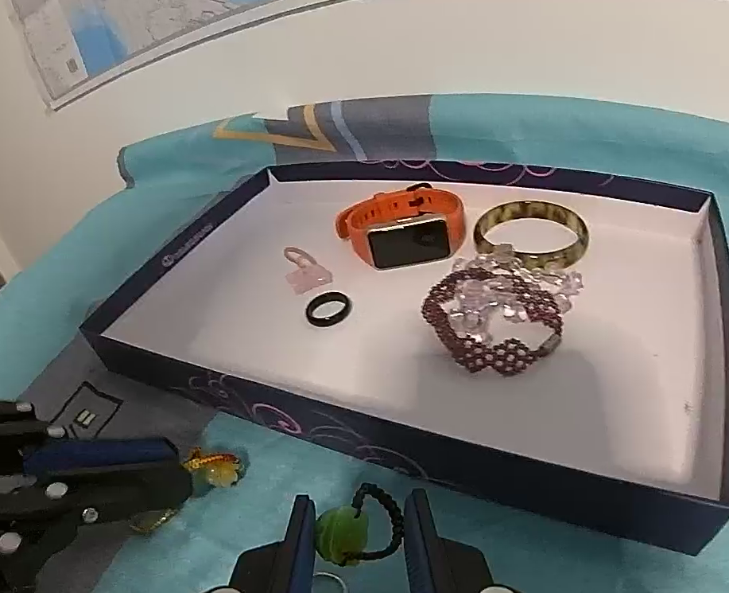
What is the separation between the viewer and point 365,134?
1.327 ft

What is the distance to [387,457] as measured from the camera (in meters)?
0.155

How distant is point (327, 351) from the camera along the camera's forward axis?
21.8 centimetres

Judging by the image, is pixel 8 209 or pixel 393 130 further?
pixel 8 209

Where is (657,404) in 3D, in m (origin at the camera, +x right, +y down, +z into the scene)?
(0.109, 0.035, 0.155)

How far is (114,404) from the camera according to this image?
0.228m

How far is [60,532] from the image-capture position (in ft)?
0.362

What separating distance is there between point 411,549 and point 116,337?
8.80 inches

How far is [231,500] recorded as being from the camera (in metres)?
0.166

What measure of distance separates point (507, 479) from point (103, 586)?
0.155 m

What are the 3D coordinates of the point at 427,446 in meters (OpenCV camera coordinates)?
(0.019, 0.044, 0.138)

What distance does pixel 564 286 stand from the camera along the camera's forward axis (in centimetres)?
20.5

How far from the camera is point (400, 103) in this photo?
1.236 feet

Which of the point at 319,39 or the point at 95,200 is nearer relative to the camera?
the point at 319,39

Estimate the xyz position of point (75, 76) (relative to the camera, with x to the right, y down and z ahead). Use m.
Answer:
(-0.399, -0.335, 0.558)

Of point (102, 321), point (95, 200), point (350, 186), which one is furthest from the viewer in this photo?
point (95, 200)

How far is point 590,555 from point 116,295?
0.868ft

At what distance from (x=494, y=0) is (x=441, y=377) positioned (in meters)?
0.282

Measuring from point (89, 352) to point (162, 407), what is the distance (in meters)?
0.100

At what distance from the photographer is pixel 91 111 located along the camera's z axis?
59.3 cm

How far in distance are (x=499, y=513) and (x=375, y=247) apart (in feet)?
0.491

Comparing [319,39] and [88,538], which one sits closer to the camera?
[88,538]

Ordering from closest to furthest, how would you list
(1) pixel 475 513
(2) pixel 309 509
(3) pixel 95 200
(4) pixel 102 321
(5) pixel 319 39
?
(2) pixel 309 509 < (1) pixel 475 513 < (4) pixel 102 321 < (5) pixel 319 39 < (3) pixel 95 200
